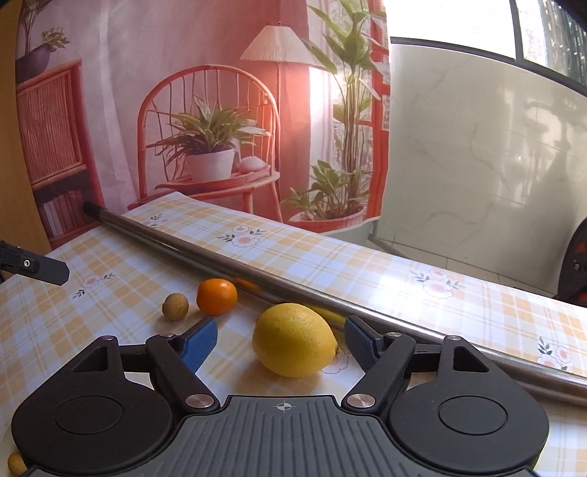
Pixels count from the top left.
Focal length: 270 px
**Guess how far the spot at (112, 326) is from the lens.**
about 24.3 cm

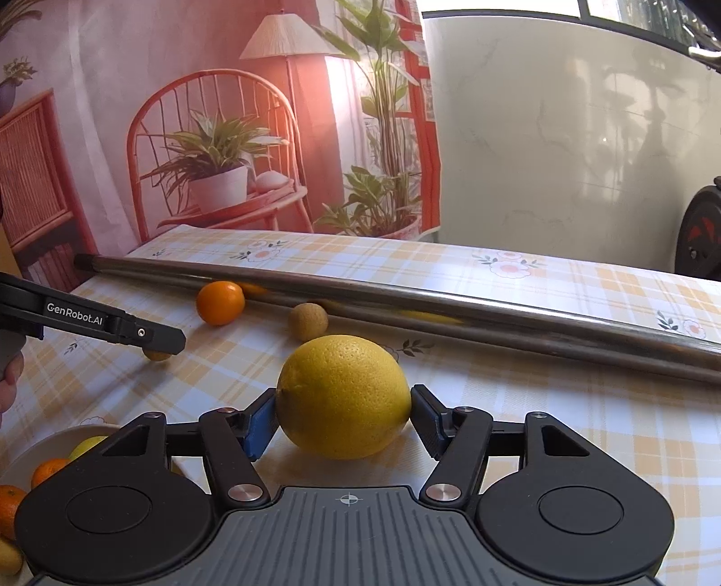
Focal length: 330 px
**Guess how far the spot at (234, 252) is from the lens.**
about 39.9 cm

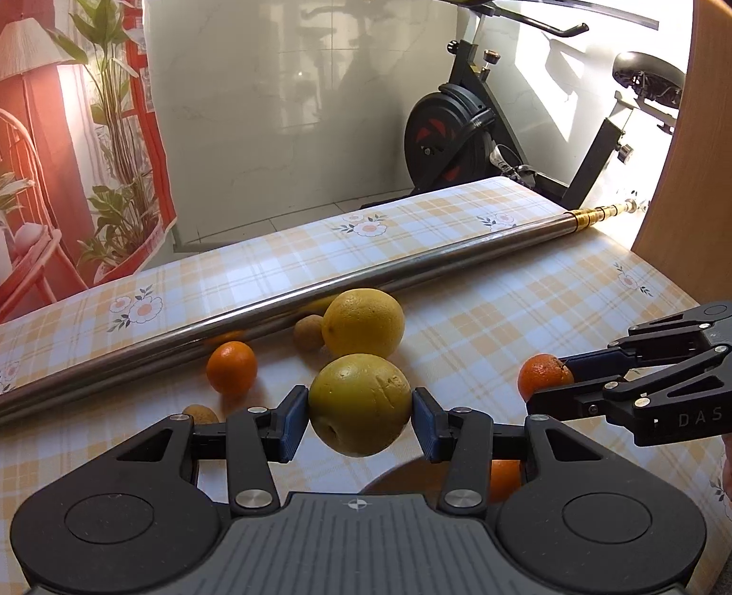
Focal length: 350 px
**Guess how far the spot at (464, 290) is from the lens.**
about 32.9 cm

